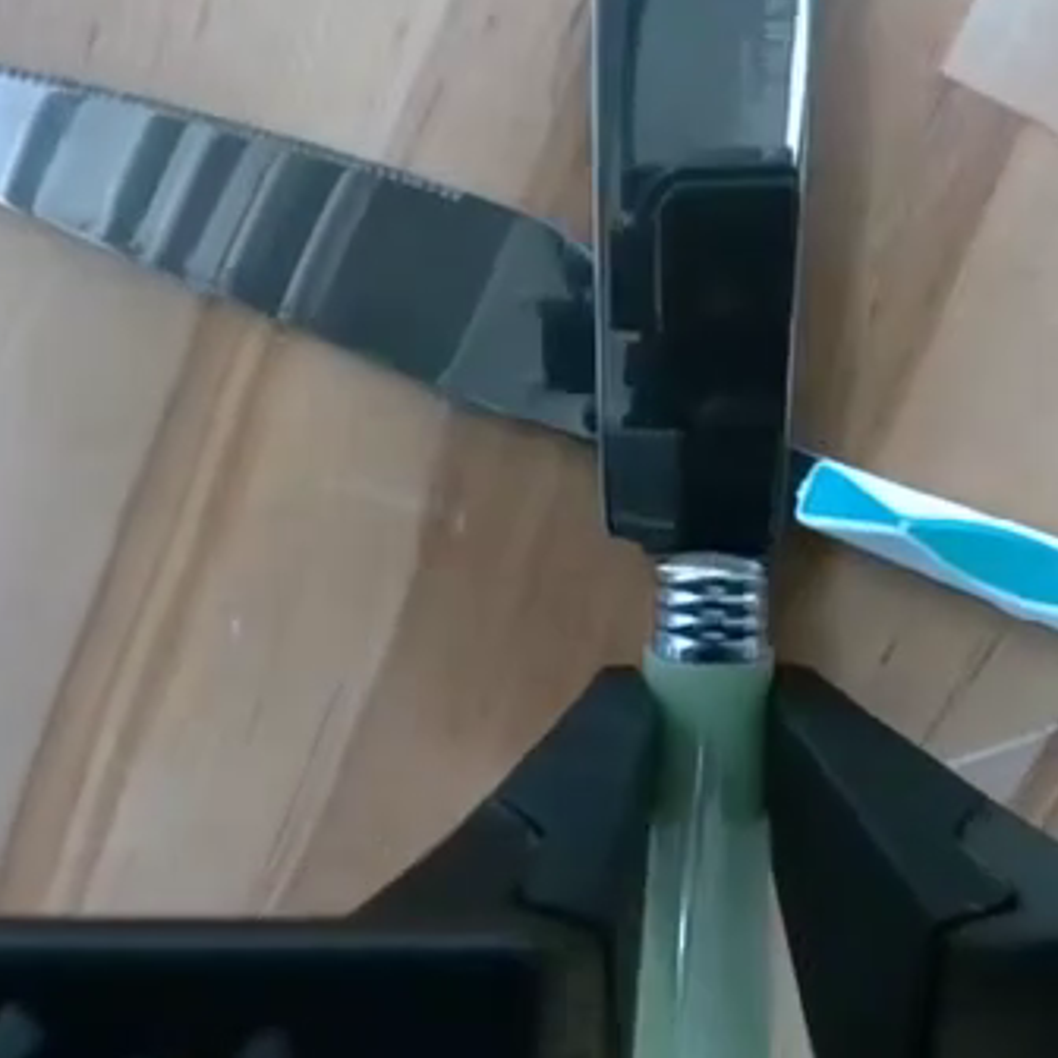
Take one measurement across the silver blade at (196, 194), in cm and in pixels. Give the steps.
Actual size ~ 1.5 cm
Opposite edges: (165, 273), (225, 124)
Size in pixels = sqrt((225 - 165)**2 + (273 - 124)**2) = 161 px
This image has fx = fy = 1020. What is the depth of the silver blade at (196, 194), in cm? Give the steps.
Distance = focal length * actual size / size in pixels = 1020 * 1.5 / 161 = 9.5 cm
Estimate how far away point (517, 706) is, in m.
0.109
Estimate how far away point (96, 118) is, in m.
0.097
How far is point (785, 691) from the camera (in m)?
0.098
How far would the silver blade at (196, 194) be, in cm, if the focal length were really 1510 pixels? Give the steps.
Distance = focal length * actual size / size in pixels = 1510 * 1.5 / 161 = 14.1 cm
